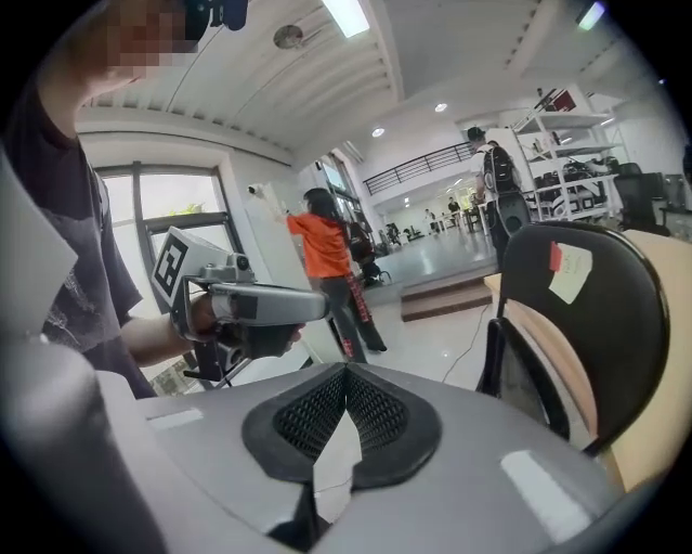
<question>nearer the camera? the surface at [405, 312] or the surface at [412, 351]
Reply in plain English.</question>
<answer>The surface at [412, 351] is nearer the lens.</answer>
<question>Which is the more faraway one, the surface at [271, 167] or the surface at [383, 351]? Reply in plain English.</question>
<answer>That's the surface at [271, 167].</answer>
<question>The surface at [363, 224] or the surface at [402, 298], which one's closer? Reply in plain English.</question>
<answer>Should be the surface at [402, 298].</answer>
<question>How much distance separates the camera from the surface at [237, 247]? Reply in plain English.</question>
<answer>Approximately 1.53 m.</answer>
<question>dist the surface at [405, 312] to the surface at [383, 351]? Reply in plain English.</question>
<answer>My estimate is 0.59 m.</answer>
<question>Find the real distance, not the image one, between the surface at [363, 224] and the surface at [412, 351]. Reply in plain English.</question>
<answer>I get 2.11 m.</answer>
